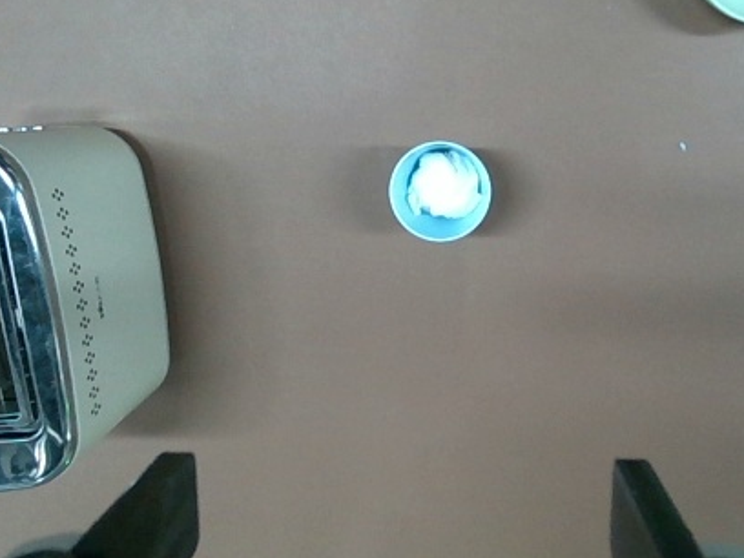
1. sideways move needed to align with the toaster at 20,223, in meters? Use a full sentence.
The horizontal offset in the image from the tool tip to the toaster at 20,223 is 0.271 meters to the left.
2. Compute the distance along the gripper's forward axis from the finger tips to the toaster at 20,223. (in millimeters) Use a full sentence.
To be level with the toaster at 20,223, the gripper must still advance 299 millimeters.
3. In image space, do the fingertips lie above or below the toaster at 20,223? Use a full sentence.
In the picture, the fingertips are below the toaster at 20,223.
